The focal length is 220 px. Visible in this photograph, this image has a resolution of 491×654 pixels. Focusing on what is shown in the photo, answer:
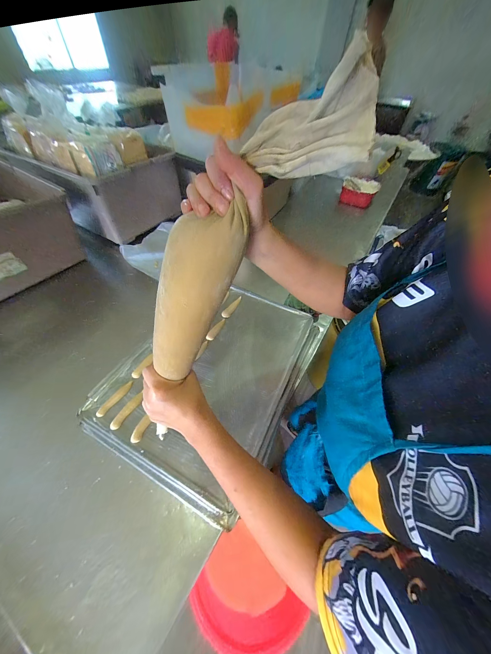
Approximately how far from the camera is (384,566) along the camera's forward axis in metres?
0.164

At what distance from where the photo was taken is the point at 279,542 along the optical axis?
242mm

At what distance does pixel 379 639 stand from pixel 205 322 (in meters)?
0.298

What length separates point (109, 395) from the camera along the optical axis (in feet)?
1.447

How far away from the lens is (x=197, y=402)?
1.070ft

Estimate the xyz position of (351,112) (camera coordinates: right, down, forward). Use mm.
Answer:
(90, -181, 187)

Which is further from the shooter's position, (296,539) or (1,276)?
(1,276)

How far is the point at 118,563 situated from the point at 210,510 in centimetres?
16.6

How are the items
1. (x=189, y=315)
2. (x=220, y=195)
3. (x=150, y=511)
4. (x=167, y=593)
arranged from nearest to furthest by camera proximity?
(x=220, y=195)
(x=189, y=315)
(x=167, y=593)
(x=150, y=511)

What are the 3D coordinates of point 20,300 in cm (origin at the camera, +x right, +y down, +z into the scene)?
(-65.9, -7.9, 64.8)

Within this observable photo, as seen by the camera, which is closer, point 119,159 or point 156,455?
point 156,455

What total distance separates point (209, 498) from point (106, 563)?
18.6 cm

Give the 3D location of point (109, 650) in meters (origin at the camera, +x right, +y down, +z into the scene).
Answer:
(-0.179, 0.427, 0.291)

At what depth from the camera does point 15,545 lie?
0.346m

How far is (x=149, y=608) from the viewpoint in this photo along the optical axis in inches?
12.36

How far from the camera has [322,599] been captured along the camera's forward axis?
0.657ft

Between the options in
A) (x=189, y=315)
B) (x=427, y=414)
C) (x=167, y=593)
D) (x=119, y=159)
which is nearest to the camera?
(x=427, y=414)

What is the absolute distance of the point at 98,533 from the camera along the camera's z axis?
0.363 metres

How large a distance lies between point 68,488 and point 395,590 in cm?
49.1

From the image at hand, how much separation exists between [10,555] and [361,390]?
0.569m

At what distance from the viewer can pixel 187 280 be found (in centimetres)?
25.4

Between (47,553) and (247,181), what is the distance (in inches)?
23.81

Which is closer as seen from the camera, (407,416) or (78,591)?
(407,416)
